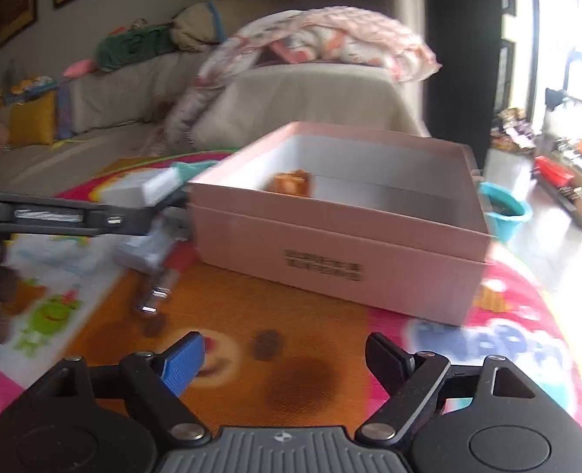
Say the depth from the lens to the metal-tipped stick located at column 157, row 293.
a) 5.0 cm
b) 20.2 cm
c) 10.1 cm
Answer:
b) 20.2 cm
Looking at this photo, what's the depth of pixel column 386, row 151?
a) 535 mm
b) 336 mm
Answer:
b) 336 mm
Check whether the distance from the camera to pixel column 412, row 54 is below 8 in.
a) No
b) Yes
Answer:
a) No
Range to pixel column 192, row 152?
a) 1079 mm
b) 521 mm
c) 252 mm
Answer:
b) 521 mm
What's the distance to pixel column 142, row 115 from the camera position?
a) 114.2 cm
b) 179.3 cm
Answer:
a) 114.2 cm
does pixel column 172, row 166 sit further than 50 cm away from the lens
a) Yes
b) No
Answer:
b) No
